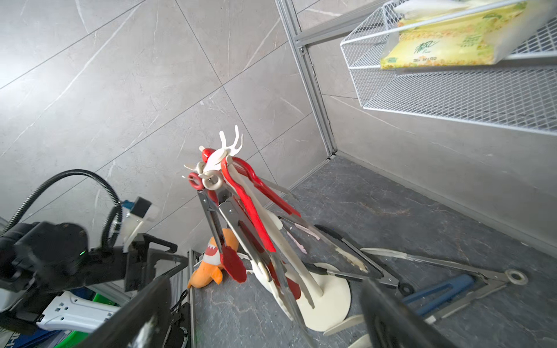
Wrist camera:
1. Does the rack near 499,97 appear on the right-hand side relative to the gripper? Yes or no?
Yes
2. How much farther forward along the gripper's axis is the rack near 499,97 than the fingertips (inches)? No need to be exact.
8
